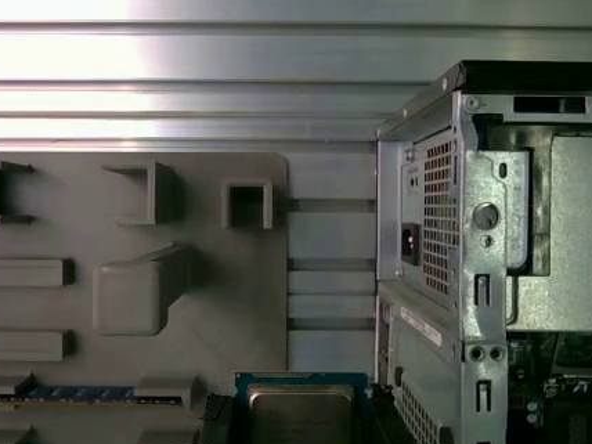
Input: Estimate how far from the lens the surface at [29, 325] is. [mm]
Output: It's 357 mm away.
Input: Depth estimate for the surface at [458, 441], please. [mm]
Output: The depth is 205 mm.
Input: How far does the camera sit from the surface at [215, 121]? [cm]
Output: It's 36.7 cm away.
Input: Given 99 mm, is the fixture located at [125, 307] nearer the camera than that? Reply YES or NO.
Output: NO
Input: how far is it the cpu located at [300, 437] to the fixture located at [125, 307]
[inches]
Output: approx 4.1 in
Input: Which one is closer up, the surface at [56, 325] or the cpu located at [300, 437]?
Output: Looks like the cpu located at [300, 437].
